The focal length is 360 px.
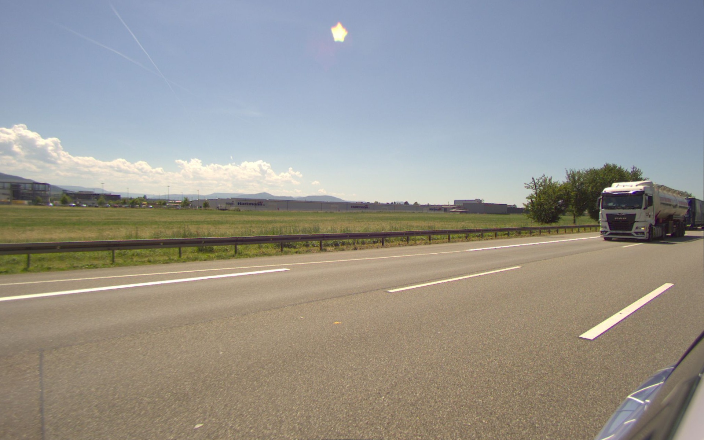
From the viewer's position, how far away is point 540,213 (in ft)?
149

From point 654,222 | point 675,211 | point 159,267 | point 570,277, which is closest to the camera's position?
point 570,277

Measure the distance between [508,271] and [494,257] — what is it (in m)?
3.43

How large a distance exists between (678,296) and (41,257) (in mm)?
16902

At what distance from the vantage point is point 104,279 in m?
8.26

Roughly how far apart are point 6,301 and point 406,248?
13.0 metres

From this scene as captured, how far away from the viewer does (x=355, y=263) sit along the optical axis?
11113 millimetres

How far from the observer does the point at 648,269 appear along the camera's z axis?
10.2m

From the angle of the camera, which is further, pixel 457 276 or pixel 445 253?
pixel 445 253

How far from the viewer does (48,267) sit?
992cm

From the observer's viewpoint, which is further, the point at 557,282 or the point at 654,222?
the point at 654,222

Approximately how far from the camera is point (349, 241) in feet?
63.9

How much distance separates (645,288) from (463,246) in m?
10.2

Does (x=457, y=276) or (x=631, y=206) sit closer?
(x=457, y=276)

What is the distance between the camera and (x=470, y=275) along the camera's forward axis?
9012mm

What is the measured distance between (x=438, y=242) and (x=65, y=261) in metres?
16.3

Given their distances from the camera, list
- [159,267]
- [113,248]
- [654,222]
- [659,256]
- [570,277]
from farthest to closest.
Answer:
[654,222] → [659,256] → [113,248] → [159,267] → [570,277]

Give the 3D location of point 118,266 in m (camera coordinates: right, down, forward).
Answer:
(-6.51, 1.39, 10.36)

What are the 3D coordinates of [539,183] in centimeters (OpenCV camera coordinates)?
(2457, -392, 4649)

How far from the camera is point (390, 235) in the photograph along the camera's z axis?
741 inches

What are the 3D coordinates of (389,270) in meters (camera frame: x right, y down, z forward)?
(1.12, 1.40, 9.65)

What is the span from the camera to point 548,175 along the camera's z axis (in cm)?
4500

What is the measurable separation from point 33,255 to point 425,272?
12512 mm
